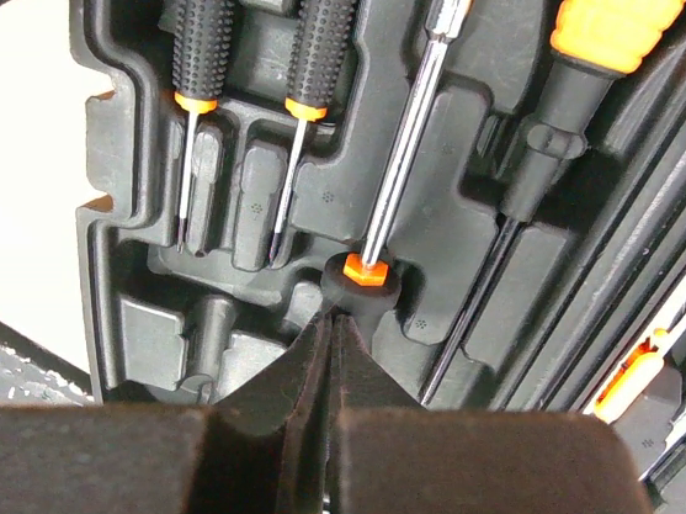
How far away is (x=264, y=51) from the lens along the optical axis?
12.1cm

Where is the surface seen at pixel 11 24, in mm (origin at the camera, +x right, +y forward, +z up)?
(-94, 137, 66)

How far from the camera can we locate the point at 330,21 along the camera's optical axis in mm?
105

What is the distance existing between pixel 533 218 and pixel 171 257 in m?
0.110

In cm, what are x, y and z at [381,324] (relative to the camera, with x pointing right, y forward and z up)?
(1.2, 14.9, -2.1)

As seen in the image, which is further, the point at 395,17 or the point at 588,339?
the point at 588,339

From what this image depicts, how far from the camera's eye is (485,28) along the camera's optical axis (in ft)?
0.348

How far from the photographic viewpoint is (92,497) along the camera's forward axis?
30 millimetres

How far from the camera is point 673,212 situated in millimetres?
109

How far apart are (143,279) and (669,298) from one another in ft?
0.499

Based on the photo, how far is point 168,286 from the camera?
0.517 ft

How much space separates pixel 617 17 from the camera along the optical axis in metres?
0.093

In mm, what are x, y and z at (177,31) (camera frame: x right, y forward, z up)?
(-38, 112, 53)

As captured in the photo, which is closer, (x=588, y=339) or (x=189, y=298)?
(x=588, y=339)

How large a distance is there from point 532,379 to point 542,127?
7.1 centimetres

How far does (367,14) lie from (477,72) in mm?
29

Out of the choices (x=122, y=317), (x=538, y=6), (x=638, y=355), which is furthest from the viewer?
(x=122, y=317)

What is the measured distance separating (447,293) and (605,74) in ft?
0.216

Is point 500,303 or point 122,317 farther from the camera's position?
point 122,317

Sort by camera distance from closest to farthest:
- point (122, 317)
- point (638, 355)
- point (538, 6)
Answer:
point (538, 6) < point (638, 355) < point (122, 317)

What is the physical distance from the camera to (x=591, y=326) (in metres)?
0.126

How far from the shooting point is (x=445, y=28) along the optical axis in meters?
0.100

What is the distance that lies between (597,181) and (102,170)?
0.124 meters
